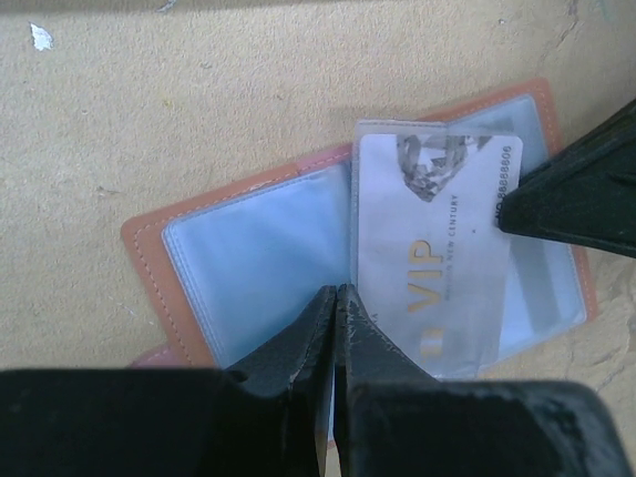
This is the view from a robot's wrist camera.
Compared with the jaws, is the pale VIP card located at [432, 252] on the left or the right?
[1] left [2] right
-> 2
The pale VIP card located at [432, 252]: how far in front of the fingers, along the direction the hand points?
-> 13 mm
